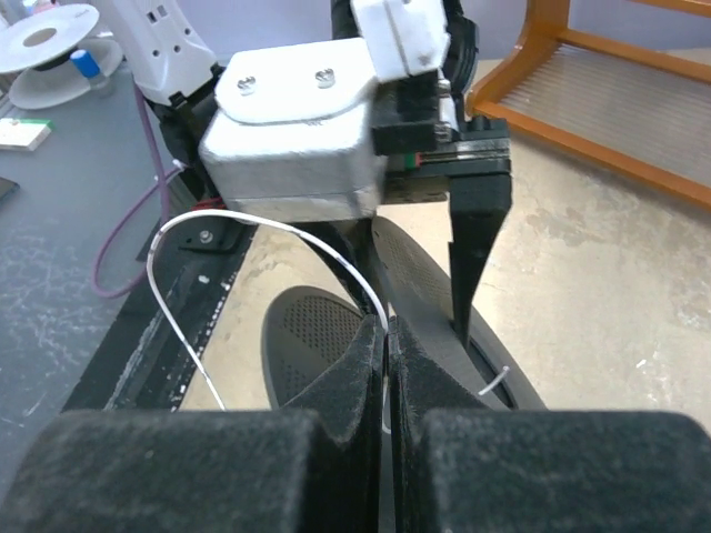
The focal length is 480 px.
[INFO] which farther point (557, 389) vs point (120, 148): point (120, 148)
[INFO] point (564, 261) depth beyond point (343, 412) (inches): 13.6
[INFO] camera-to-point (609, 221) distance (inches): 17.1
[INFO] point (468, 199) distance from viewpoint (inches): 6.4
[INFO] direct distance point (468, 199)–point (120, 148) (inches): 25.9
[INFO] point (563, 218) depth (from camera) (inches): 17.7
